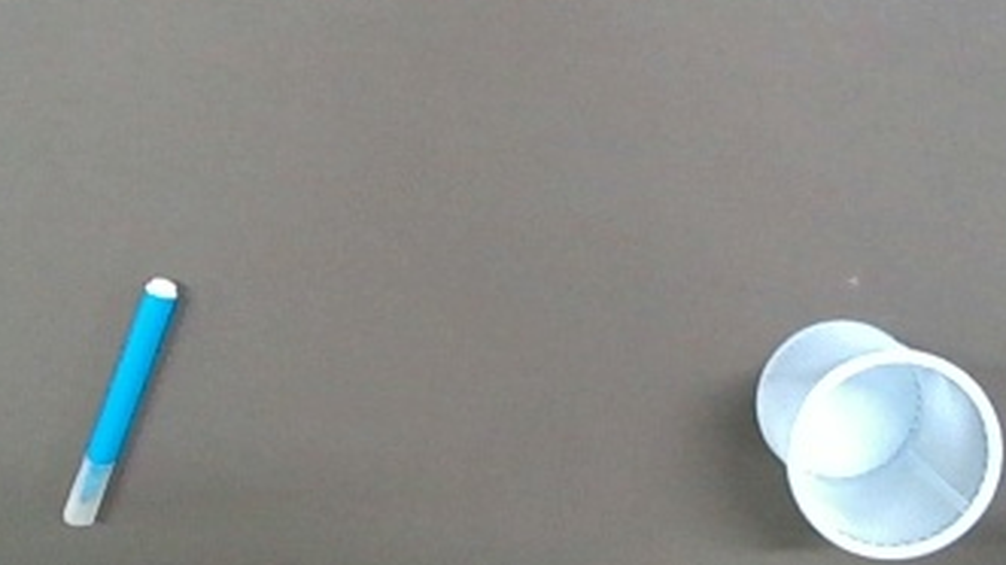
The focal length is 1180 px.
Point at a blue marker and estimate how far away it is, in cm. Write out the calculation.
Position in the image: (159, 299)
Edges: (77, 524), (166, 281)
Apparent size = sqrt((166 - 77)**2 + (524 - 281)**2) = 259 px
Actual size ~ 13.5 cm
Depth = focal length * actual size / apparent size = 1180 * 13.5 / 259 = 61.5 cm
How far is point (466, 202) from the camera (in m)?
0.572
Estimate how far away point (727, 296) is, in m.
0.576
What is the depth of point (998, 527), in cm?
59.1
